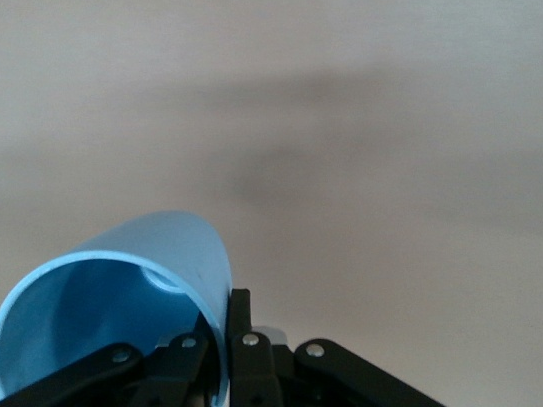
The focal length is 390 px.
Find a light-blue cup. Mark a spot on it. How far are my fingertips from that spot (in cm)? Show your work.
Where the fingertips would meet: pixel (228, 309), depth ≈ 16.4 cm
Light-blue cup: pixel (136, 286), depth ≈ 21.1 cm
Forward = object depth − fingertip depth = 21.1 − 16.4 = 4.7 cm
Right of the fingertips ≈ -5.3 cm
Down from the fingertips ≈ 0.5 cm
Distance = √(forward² + right² + down²) = √(4.7² + (-5.3)² + 0.5²) = 7.1 cm
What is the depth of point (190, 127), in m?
0.430
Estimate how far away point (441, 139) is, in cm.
34.2
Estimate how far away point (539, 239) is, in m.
0.337
